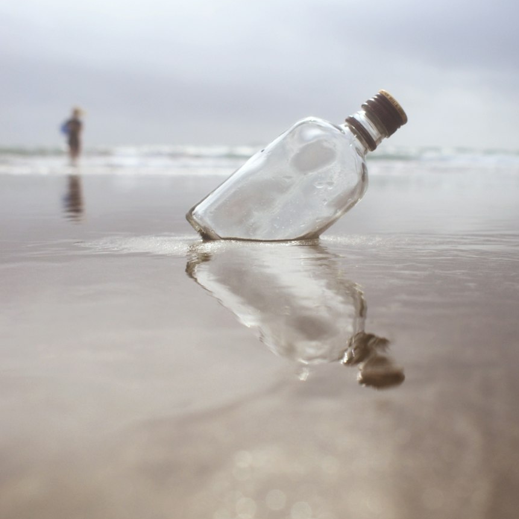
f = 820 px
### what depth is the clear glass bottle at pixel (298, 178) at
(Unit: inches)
20.9 inches.

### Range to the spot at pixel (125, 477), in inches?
9.0 inches.

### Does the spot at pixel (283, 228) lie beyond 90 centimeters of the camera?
Nope.

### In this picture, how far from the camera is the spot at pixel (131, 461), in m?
0.234 meters.

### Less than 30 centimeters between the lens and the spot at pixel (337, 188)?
Nope.

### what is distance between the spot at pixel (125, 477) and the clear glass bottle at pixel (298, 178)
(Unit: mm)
325 millimeters.

